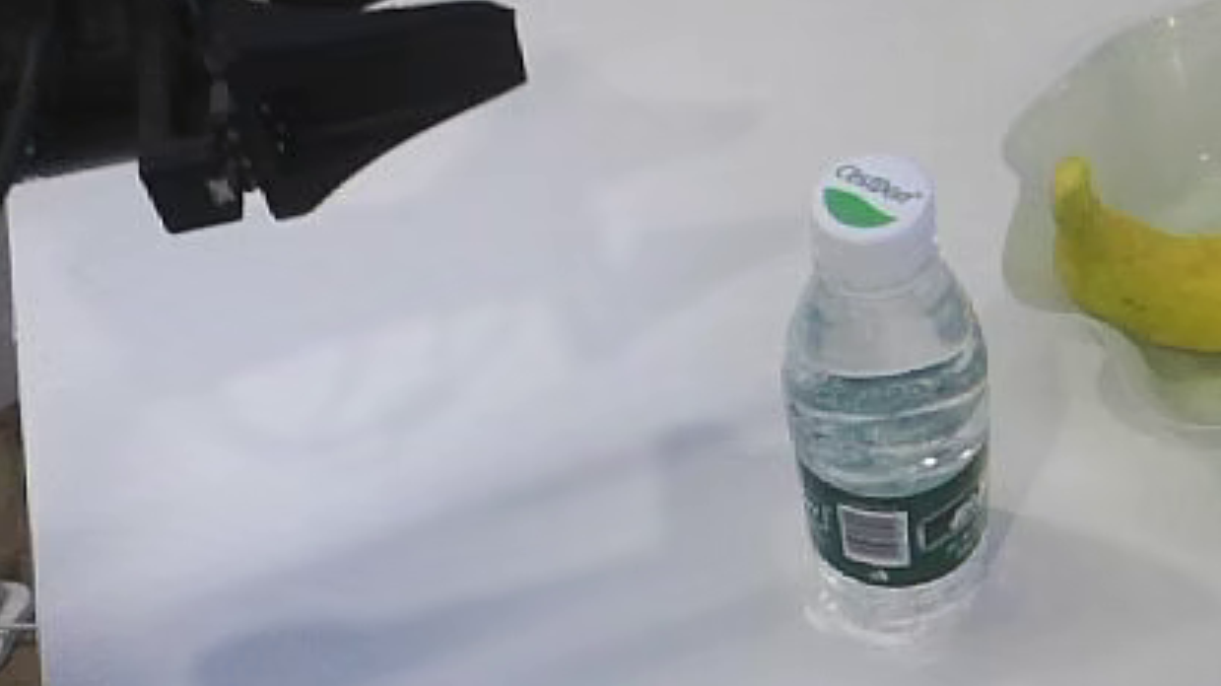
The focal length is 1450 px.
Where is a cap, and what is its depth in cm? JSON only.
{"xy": [876, 220], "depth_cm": 38.1}
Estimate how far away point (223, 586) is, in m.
0.565
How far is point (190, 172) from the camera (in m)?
0.336
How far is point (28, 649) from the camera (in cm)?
156.7
